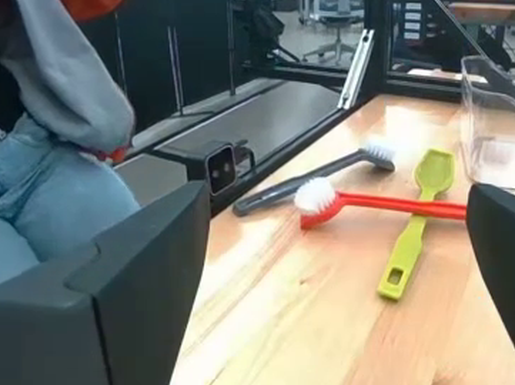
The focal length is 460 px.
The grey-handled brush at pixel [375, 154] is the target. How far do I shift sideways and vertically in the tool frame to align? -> right by 8.0 centimeters, then down by 15.0 centimeters
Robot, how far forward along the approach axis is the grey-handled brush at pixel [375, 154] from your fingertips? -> 39.0 centimeters
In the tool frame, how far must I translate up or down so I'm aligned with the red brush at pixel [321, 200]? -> down by 15.2 centimeters
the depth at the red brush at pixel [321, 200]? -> 43.1 centimeters
